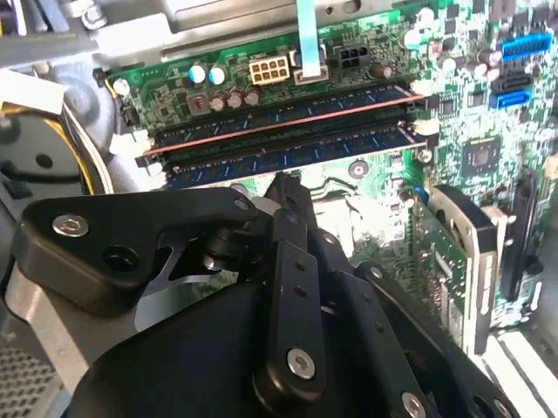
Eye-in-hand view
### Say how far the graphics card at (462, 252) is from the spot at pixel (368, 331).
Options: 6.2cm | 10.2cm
10.2cm

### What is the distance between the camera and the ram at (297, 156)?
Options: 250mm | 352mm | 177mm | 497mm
177mm

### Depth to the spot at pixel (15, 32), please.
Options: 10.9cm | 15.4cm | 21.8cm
15.4cm

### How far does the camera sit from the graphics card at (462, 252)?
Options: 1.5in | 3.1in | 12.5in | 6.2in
6.2in

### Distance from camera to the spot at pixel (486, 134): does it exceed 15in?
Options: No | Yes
No

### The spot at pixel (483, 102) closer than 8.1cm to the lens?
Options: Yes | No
No

